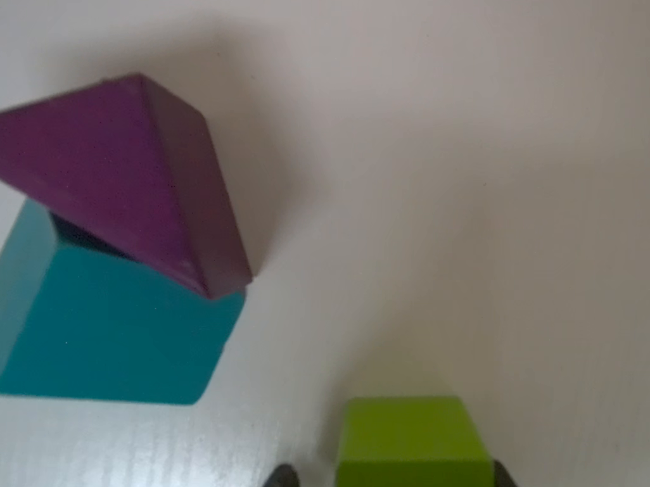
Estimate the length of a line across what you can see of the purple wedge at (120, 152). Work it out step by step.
Real size ≈ 2.9 cm
Opposite edges: (77, 226), (160, 86)
Size in the image = √((160 − 77)² + (226 − 86)²) = 163 px
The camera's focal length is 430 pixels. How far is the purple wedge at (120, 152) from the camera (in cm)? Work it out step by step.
Depth = focal length × real size / size in the image = 430 × 2.9 / 163 = 7.7 cm
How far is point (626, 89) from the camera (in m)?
0.11
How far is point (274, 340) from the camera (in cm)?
10.9
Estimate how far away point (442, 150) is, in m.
0.11
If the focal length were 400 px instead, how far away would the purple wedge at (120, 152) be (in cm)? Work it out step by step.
Depth = focal length × real size / size in the image = 400 × 2.9 / 163 = 7.1 cm
